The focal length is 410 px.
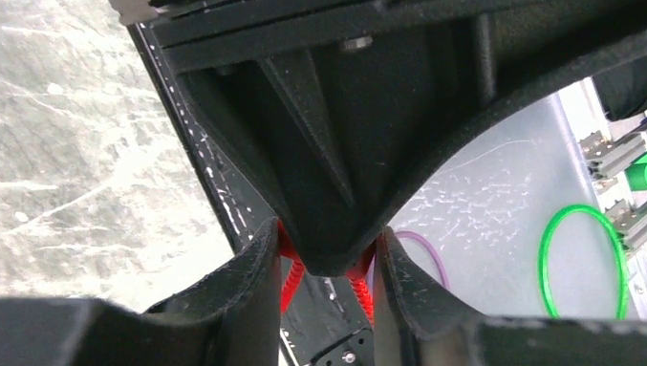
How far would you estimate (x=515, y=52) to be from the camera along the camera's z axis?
67mm

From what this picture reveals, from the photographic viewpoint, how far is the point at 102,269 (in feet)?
1.174

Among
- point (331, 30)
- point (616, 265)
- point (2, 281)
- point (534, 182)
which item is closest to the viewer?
point (331, 30)

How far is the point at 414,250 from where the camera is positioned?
1.525ft

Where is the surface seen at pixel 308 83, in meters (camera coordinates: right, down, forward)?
(-0.003, -0.021, 0.086)

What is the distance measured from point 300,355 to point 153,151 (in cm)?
24.1

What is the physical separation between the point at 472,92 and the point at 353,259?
0.062 meters

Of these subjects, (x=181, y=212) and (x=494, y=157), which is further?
(x=494, y=157)

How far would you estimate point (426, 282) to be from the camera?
90 mm

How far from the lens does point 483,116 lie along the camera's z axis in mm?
72

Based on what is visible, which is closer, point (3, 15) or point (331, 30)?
point (331, 30)

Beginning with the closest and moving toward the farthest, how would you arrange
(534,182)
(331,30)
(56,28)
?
(331,30) → (56,28) → (534,182)

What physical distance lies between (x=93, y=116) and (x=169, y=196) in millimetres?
92

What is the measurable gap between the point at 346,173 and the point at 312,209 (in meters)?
0.017

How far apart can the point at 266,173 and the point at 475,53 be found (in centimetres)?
6.0

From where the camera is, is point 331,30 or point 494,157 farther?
point 494,157

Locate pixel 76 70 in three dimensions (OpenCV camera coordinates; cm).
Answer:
(-20.8, -9.6, 36.3)

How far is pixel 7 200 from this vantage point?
1.110 ft

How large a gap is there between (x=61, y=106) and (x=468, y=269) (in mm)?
451

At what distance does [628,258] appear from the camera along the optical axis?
60.4 cm

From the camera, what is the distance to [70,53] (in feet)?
1.188

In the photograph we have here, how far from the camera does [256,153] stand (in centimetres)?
10.5

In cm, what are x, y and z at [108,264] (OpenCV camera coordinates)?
(-18.1, 6.9, 36.0)
